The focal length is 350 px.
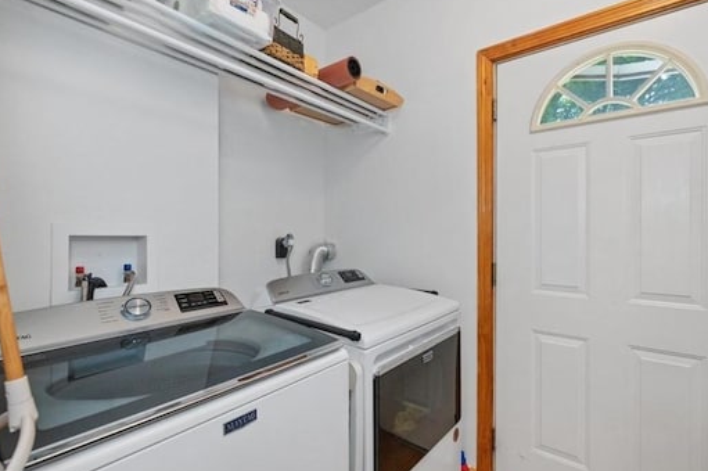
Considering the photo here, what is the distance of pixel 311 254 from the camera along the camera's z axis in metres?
2.34

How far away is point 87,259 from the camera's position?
4.56 ft

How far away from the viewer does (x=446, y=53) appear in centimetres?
184

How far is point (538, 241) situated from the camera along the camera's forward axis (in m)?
1.57

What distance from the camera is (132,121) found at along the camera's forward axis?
4.65 ft

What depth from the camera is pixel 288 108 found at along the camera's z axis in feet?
6.70

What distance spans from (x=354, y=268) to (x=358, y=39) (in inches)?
58.9

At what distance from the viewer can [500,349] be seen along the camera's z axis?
5.54 ft

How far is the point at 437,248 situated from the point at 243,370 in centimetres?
124

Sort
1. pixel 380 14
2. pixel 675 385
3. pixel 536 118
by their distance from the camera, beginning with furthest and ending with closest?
pixel 380 14
pixel 536 118
pixel 675 385

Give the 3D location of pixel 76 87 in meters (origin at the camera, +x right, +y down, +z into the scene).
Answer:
(-0.95, -0.52, 1.30)

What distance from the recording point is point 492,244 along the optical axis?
1.69m

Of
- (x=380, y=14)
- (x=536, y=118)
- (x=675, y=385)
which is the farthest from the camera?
(x=380, y=14)

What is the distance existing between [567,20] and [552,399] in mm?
1731

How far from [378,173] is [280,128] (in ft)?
2.15

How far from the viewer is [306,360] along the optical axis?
105cm

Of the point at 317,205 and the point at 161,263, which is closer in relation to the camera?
the point at 161,263

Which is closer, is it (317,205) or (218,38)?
(218,38)

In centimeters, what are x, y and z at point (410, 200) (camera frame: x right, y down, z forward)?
(34, -21, 200)

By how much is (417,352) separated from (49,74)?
1632mm

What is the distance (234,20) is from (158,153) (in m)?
0.61

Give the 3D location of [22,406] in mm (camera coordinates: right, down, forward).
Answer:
(-520, 271, 611)

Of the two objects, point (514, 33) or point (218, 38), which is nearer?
point (218, 38)
